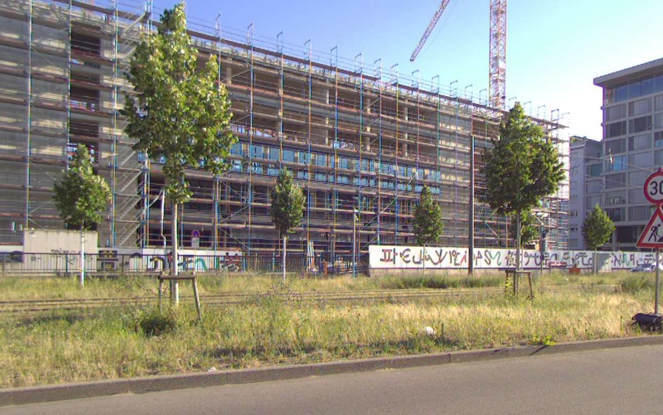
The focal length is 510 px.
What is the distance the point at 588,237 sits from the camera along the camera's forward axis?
143 ft

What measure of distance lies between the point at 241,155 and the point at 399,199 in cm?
2007

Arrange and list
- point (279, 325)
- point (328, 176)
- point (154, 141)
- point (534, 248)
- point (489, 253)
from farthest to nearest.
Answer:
point (534, 248) > point (489, 253) > point (328, 176) > point (154, 141) > point (279, 325)

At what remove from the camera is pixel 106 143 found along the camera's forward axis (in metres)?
42.2

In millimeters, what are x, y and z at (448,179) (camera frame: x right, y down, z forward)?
(13873, -3144, 60880)

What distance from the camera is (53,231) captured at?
3431 centimetres

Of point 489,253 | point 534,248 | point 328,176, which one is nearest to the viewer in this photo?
point 328,176

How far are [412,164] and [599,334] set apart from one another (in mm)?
52579

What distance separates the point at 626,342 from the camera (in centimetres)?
866

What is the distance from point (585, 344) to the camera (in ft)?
25.5

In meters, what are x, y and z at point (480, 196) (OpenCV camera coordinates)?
(4.38, -0.30, 15.00)

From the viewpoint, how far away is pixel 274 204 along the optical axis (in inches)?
1075

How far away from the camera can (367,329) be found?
8.22 m

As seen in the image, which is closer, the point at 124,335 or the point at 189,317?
the point at 124,335

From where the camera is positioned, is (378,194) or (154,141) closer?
(154,141)

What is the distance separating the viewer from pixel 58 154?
40.3 m

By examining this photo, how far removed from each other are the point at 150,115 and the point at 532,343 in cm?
719

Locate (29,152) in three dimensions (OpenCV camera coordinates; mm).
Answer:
(-22962, -3938, 39236)

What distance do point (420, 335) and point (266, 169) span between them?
141 feet

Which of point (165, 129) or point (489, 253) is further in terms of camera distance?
point (489, 253)

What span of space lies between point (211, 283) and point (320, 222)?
1174 inches

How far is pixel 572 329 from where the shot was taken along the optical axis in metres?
8.44

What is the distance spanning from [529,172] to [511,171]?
0.73 meters
